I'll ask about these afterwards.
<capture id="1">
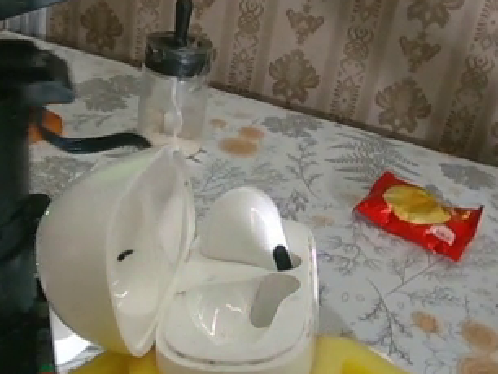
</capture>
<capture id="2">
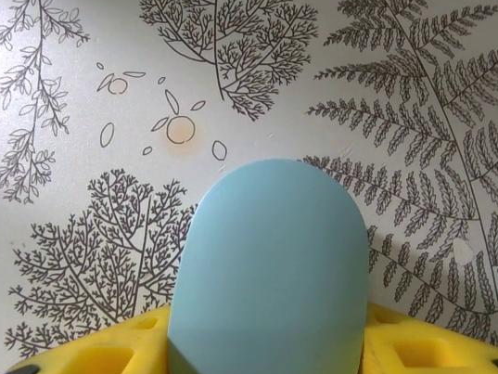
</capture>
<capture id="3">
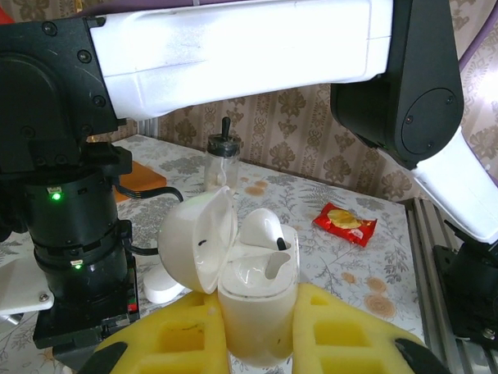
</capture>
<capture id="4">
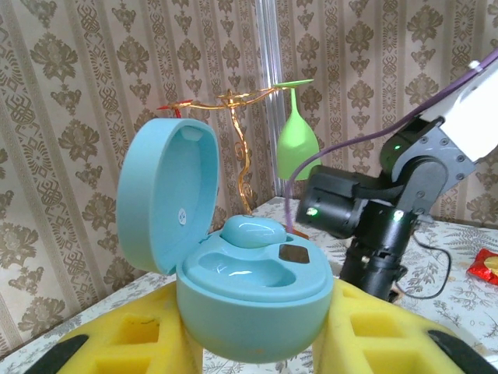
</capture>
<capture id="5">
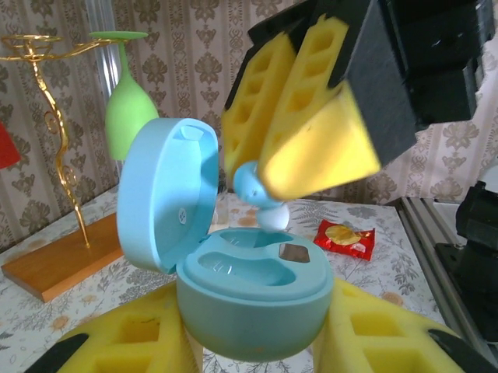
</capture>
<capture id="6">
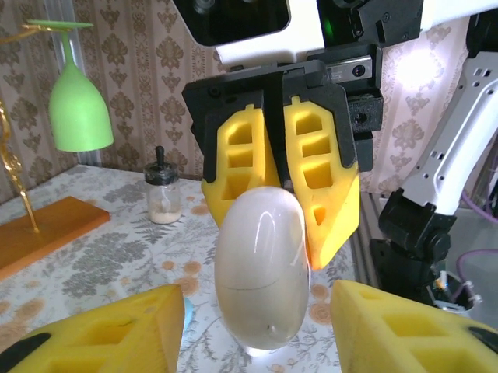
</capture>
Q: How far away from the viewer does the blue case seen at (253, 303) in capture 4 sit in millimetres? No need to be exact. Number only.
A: 59
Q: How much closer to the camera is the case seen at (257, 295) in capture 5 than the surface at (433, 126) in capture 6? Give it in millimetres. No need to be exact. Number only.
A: 603
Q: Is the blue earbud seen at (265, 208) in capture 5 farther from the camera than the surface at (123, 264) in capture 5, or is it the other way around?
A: surface at (123, 264) in capture 5
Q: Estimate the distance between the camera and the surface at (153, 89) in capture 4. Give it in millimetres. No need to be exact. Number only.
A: 630
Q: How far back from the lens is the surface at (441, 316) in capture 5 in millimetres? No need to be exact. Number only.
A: 388
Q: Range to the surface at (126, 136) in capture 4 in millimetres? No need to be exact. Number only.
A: 596
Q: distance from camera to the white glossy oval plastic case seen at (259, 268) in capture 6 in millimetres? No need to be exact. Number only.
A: 79
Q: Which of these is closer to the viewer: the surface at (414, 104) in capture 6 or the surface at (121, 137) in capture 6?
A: surface at (414, 104) in capture 6
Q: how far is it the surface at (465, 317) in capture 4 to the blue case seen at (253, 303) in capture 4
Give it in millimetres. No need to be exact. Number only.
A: 501
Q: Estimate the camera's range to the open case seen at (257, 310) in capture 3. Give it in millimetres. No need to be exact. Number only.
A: 73
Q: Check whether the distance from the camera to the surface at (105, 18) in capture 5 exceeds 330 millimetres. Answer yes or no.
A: yes
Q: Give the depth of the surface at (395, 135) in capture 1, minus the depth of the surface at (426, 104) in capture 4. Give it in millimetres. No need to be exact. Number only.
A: 493
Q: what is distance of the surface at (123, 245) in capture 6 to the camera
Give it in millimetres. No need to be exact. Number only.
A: 527
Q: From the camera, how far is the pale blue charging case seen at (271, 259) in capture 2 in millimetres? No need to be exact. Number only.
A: 74
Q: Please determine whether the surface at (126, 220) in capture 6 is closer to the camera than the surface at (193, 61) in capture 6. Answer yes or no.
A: yes
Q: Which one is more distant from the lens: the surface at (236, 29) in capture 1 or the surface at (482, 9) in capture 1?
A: surface at (236, 29) in capture 1
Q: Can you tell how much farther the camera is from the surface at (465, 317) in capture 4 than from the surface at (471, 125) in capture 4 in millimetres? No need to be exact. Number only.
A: 159
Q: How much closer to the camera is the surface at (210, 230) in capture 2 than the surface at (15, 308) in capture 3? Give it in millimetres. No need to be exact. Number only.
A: 147
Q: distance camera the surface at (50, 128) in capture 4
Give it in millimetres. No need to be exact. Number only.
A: 495
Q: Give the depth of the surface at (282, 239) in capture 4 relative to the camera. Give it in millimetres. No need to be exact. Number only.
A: 95
